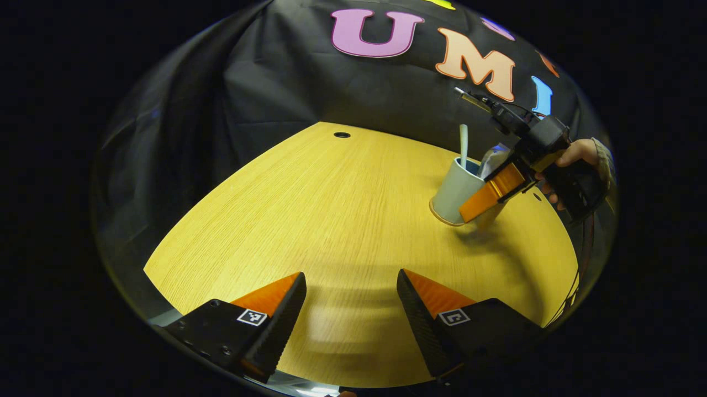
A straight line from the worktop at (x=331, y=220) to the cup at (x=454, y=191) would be 20 centimetres long.
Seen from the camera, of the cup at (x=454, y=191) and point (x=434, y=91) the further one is point (x=434, y=91).
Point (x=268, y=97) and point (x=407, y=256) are 69 centimetres apart.
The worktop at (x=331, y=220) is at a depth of 26 centimetres.
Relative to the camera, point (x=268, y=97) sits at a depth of 48 centimetres.
